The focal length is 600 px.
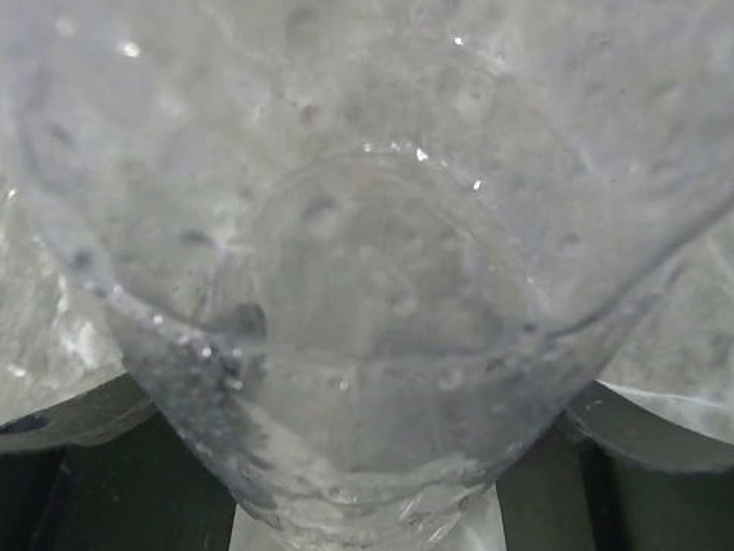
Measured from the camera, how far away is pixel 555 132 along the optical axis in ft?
0.803

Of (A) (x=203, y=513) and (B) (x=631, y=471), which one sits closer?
(B) (x=631, y=471)

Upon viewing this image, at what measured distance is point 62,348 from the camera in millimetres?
255

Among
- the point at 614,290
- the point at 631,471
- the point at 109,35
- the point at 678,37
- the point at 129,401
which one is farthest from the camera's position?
the point at 109,35

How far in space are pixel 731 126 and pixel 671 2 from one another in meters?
0.063

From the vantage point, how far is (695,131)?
23.6cm

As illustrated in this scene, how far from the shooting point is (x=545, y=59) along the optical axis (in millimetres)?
252

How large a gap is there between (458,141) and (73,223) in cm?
17.4

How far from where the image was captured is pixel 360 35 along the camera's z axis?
27.0cm

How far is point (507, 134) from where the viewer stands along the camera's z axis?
24.8 cm

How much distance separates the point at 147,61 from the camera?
0.895 ft

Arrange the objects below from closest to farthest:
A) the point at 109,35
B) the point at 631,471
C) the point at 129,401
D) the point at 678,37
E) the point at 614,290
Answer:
the point at 631,471 → the point at 129,401 → the point at 614,290 → the point at 678,37 → the point at 109,35

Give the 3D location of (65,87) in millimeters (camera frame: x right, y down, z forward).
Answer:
(-141, -89, 281)

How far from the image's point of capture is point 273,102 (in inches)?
10.55

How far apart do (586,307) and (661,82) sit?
105 millimetres

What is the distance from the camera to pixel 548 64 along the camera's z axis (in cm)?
25.2

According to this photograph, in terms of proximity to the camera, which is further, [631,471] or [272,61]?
[272,61]

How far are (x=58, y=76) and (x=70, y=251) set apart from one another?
0.286 feet

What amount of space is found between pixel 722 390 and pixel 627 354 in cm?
3.4

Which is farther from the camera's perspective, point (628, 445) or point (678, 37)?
point (678, 37)

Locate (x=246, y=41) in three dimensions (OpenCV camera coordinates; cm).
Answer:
(-5.6, -10.9, 27.6)

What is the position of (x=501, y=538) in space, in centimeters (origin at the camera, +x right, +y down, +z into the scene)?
(4.6, 9.0, 20.3)

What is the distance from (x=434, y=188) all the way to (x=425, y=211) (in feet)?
0.038
